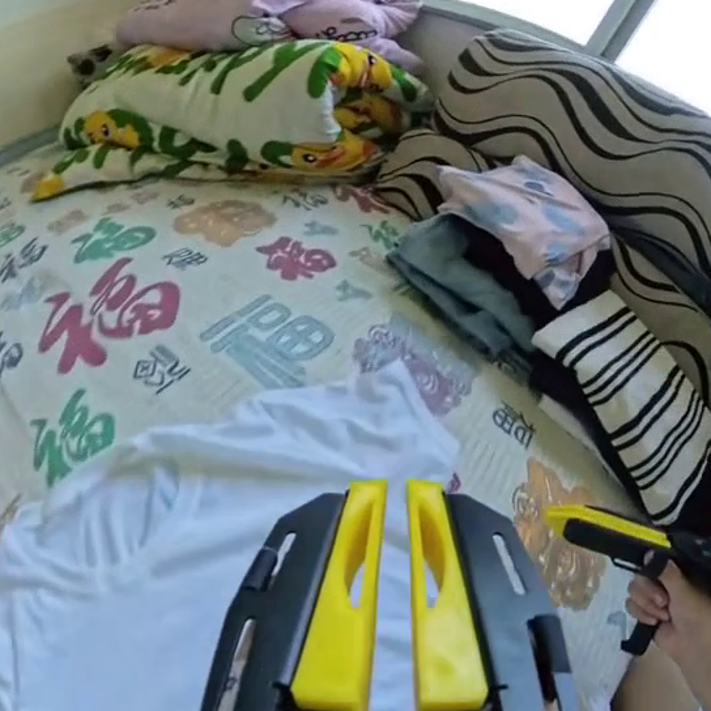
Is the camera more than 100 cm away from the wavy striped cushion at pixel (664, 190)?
no
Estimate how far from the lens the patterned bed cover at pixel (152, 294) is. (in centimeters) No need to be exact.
The camera is 56 cm from the patterned bed cover at pixel (152, 294).
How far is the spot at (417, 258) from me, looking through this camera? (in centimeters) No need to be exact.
That's 67 cm.
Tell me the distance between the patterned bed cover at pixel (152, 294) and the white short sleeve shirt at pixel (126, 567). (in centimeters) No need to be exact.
Somewhere around 42 cm.
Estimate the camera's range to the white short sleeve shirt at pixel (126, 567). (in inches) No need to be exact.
Somewhere near 11 in.
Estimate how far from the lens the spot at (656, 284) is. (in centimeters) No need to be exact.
Close to 65 cm.
